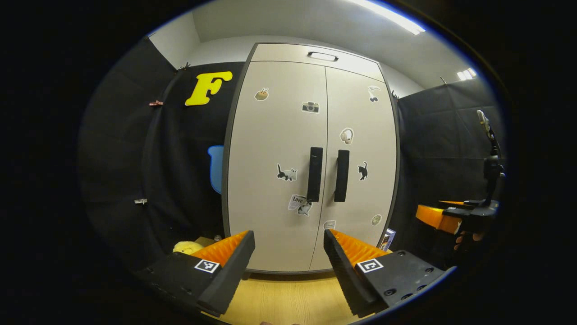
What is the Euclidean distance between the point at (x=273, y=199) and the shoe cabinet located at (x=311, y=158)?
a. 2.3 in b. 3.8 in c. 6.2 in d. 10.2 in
c

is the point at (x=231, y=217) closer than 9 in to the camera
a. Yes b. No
b

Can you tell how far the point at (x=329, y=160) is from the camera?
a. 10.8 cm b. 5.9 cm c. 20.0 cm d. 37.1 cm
d

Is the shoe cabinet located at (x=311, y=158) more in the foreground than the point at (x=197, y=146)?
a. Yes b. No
a

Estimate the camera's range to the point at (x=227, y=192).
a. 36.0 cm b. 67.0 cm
a

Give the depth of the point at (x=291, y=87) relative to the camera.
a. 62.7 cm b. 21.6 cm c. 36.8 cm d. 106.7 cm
c

